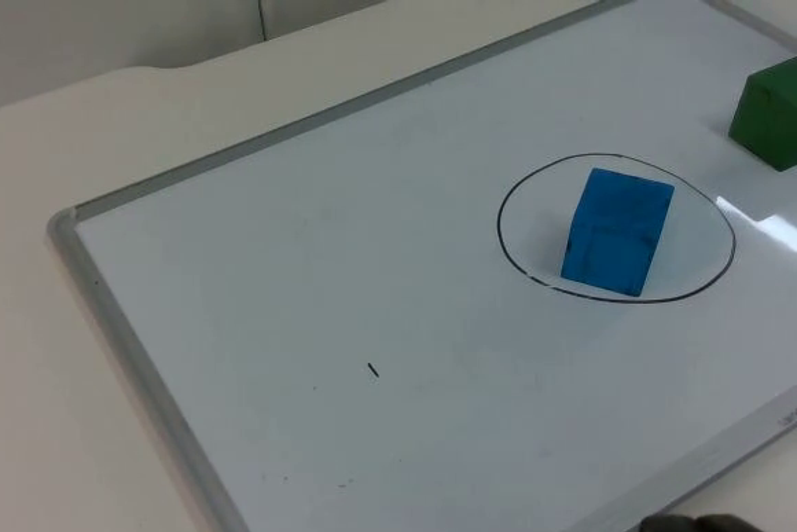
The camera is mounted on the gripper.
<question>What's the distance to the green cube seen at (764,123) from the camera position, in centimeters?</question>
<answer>Approximately 58 cm</answer>
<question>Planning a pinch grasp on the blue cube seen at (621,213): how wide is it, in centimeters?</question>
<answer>Approximately 5 cm</answer>
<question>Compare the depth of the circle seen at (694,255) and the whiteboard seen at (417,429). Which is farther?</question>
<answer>The circle</answer>
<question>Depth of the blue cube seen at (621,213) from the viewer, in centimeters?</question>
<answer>Approximately 48 cm</answer>
